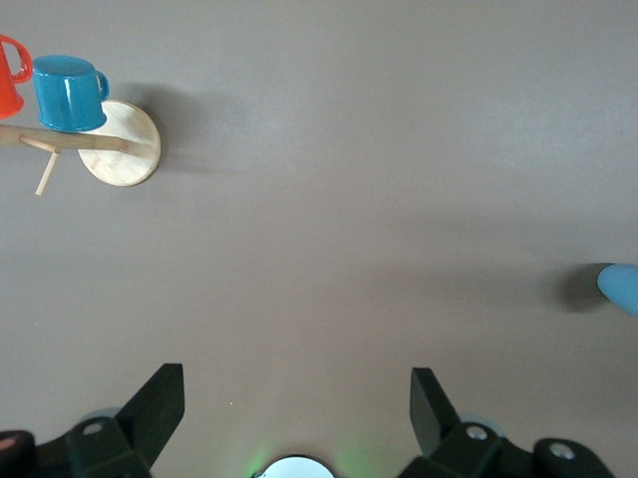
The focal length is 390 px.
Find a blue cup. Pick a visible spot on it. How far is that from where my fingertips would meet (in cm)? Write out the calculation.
Where the fingertips would meet: pixel (297, 389), depth: about 16.4 cm
Blue cup: pixel (72, 90), depth: about 44.7 cm
Ahead = object depth - fingertip depth = 44.7 - 16.4 = 28.3 cm
Right of the fingertips: about -28.2 cm
Down from the fingertips: about -24.1 cm
Distance = sqrt(ahead^2 + right^2 + down^2) = sqrt(28.3^2 + (-28.2)^2 + (-24.1)^2) = 46.7 cm
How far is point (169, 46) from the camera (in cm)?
57.5
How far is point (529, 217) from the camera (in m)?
0.603
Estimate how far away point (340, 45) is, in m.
0.563
